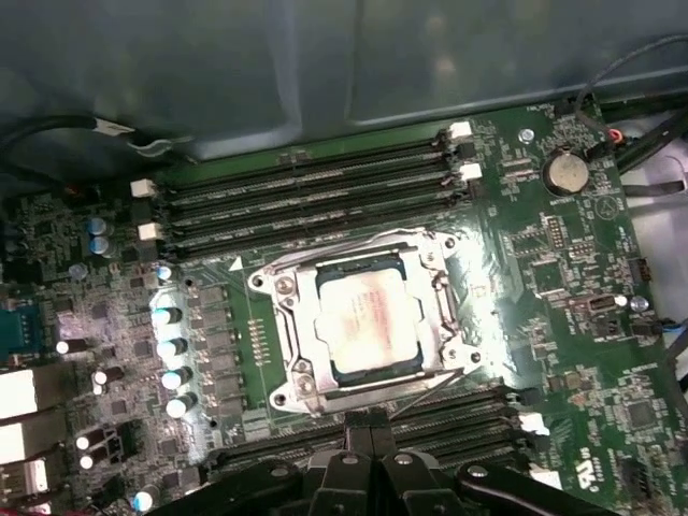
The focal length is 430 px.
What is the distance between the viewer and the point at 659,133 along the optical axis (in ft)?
0.747

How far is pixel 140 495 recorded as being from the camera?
182 millimetres

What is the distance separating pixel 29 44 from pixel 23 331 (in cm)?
12.8

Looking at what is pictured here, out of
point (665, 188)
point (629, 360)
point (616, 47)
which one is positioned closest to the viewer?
point (616, 47)

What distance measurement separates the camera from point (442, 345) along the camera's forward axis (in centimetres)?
19.7

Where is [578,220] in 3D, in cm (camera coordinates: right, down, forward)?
(12.0, -2.1, 21.4)

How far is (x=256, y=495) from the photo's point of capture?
0.095 metres

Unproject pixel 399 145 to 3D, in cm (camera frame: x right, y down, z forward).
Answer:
(2.8, -5.7, 20.9)

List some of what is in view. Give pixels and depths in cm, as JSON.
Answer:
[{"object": "cpu cover", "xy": [301, 323], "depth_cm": 19.6}, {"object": "green motherboard", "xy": [559, 323], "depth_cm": 20.7}]

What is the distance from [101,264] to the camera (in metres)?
0.200

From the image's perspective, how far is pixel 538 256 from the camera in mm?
210

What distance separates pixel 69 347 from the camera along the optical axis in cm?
18.4

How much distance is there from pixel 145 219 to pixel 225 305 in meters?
0.052

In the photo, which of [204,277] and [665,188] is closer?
[204,277]

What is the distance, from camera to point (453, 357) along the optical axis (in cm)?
19.7

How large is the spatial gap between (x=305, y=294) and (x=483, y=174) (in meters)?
0.107

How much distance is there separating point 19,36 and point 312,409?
0.169m
